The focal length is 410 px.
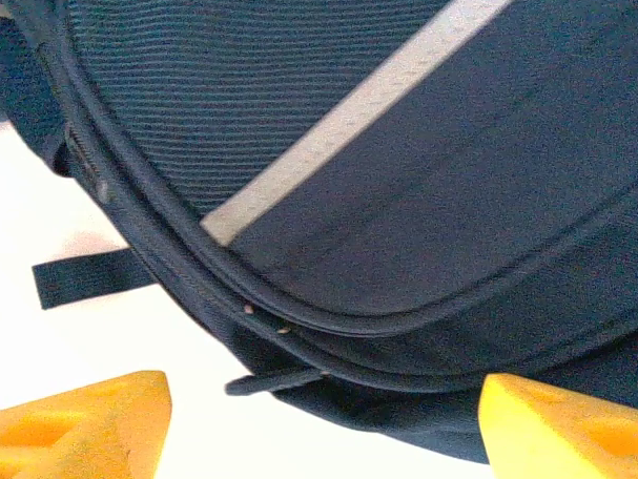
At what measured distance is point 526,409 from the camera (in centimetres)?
7.4

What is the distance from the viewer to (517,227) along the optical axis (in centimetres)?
10.9

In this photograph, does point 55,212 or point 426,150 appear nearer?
point 426,150

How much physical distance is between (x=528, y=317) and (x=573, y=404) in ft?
0.179

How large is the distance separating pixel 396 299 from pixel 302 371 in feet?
0.141

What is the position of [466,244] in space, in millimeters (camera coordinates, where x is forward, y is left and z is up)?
(111, -40, -1)

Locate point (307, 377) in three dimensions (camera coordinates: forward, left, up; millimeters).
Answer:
(137, 4, -46)

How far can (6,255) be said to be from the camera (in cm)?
26.5

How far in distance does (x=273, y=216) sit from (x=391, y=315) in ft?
0.146

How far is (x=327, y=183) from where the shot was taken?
106 mm

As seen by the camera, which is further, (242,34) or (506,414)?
(242,34)

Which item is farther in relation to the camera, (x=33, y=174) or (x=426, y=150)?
(x=33, y=174)

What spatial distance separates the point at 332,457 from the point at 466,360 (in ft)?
0.346

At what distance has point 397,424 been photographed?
14.2cm

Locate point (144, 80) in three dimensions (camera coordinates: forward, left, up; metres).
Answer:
(0.119, 0.050, 0.046)

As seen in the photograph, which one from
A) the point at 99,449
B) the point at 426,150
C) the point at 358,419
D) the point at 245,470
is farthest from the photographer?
the point at 245,470

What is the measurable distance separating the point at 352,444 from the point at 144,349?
12.6 centimetres

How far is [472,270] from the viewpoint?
11.4 centimetres

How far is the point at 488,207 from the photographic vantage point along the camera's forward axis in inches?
4.23

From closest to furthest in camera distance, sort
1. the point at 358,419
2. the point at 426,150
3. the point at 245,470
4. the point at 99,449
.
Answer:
the point at 99,449 → the point at 426,150 → the point at 358,419 → the point at 245,470

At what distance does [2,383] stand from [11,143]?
6.14 inches

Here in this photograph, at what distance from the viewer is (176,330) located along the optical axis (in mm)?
227

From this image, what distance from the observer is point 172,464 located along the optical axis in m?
0.226
